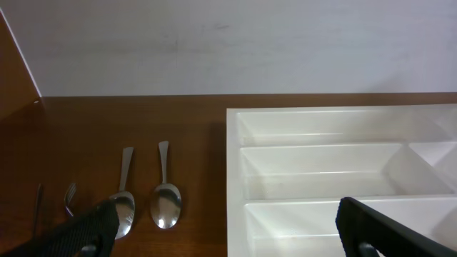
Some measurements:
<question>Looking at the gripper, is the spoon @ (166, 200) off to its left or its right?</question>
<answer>left</answer>
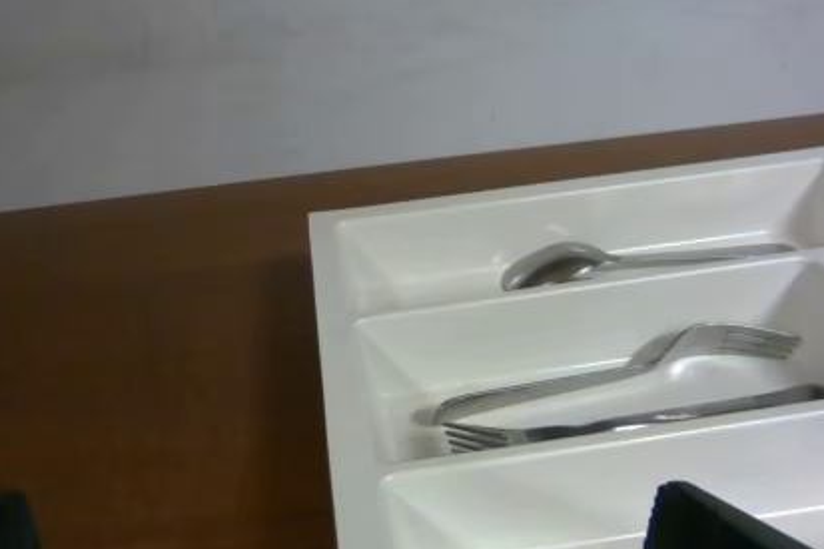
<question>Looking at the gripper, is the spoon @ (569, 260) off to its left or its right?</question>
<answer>right</answer>
